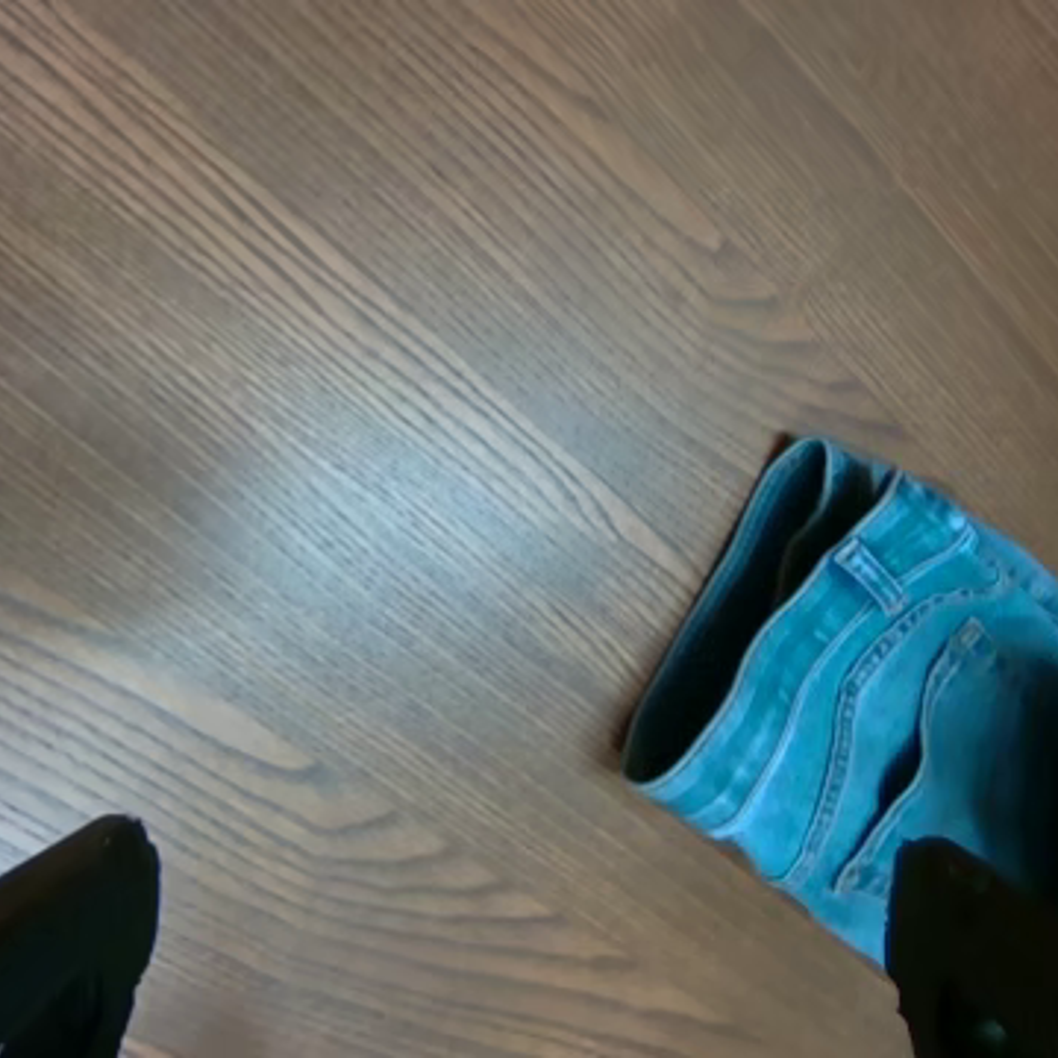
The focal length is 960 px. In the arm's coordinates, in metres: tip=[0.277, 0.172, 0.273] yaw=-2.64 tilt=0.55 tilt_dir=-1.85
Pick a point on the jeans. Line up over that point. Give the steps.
Jeans: at (894, 700)
Where the gripper would land: (227, 564)
Offset right in the picture ≈ 0.287 m
Offset up in the picture ≈ -0.069 m
Picture right, in the arm's axes = (cos(yaw), sin(yaw)) = (cos(-2.64), sin(-2.64)) = (-0.877, -0.481)
Picture up, in the arm's axes = (-sin(yaw), cos(yaw)) = (0.481, -0.877)
Move = offset right · picture right + offset up · picture up = 0.287 · (-0.877, -0.481) + (-0.069) · (0.481, -0.877) = (-0.285, -0.078) m
New position = tip + move = (0.277, 0.172) + (-0.285, -0.078) = (-0.008, 0.094) m
Length of the move = √((-0.285)² + (-0.078)²) = 0.295 m
Lined up before moving (within 0.02 m)? 0.295 ≥ 0.02, so no
